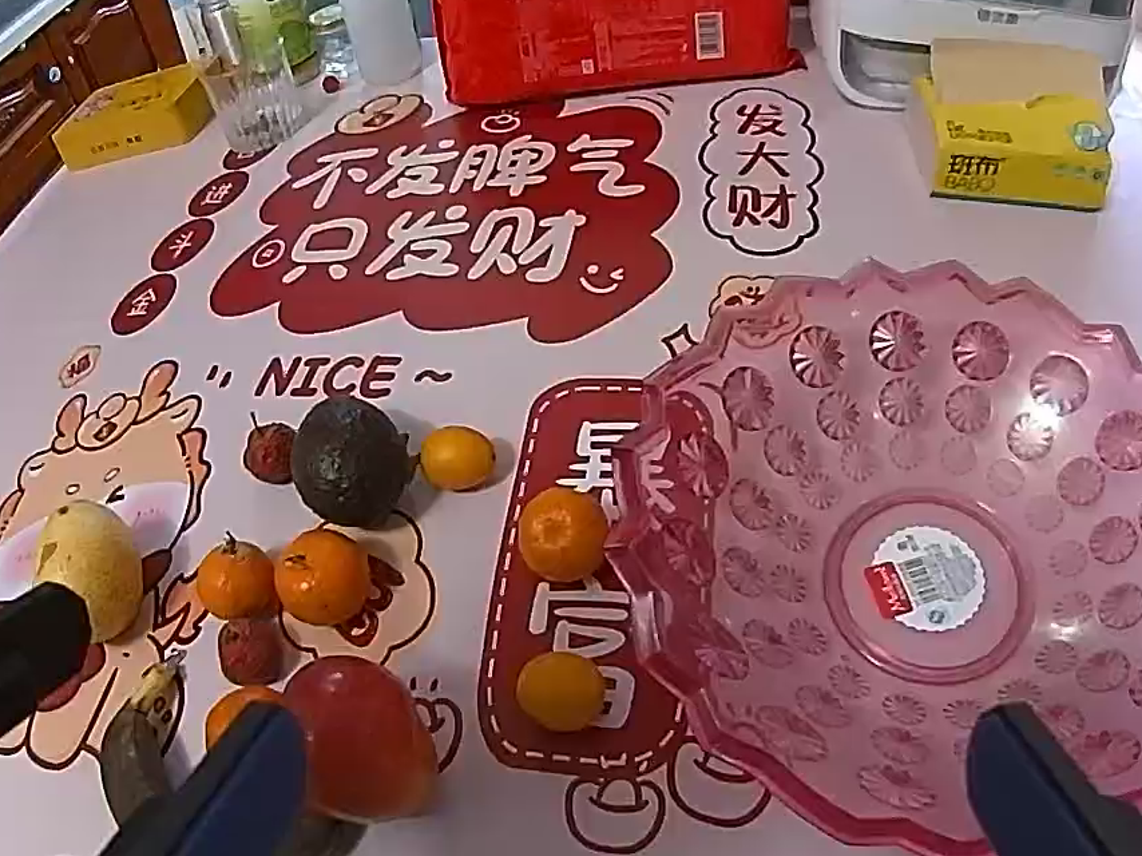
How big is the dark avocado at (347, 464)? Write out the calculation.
Physical size ≈ 5.7 cm
Edge pixels: (318, 514), (379, 410)
Apparent size = √((379 - 318)² + (514 - 410)²) = 121 px
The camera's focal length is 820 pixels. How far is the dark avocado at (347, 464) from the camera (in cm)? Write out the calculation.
Distance from the camera = focal length · physical size / apparent size = 820 · 5.7 / 121 = 38.6 cm
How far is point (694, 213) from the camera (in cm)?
51.7
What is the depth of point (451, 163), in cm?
57.8
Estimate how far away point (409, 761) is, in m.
0.277
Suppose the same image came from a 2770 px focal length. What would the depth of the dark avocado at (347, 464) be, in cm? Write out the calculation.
Distance from the camera = focal length · physical size / apparent size = 2770 · 5.7 / 121 = 130.5 cm
